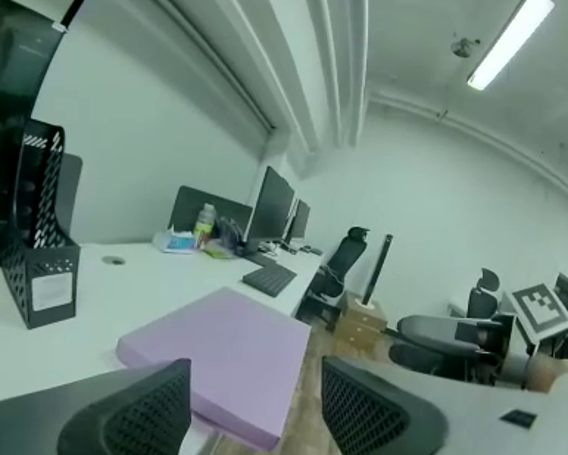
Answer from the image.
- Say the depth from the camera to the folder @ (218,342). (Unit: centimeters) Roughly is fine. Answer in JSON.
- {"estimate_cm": 31}
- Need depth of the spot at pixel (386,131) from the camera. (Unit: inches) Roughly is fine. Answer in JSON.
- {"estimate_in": 110}
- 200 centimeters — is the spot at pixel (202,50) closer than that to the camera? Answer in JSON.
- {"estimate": true}
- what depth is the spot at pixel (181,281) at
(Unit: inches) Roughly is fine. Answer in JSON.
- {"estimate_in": 22}
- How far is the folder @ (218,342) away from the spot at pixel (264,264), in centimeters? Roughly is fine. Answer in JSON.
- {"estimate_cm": 75}
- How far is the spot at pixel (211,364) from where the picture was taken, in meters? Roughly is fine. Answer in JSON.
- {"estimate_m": 0.26}
